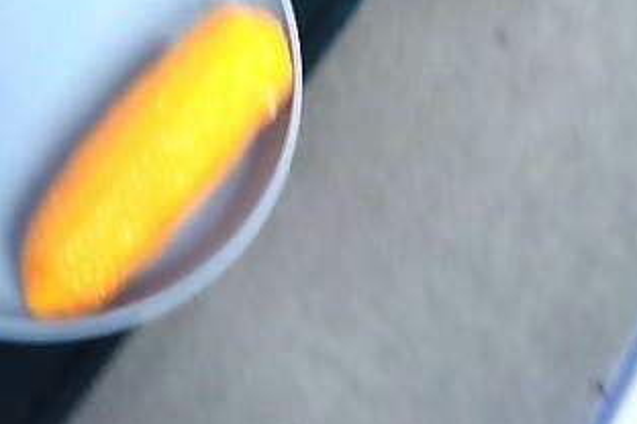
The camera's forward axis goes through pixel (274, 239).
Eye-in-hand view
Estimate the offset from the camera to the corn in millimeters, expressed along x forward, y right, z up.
(343, -39, 38)
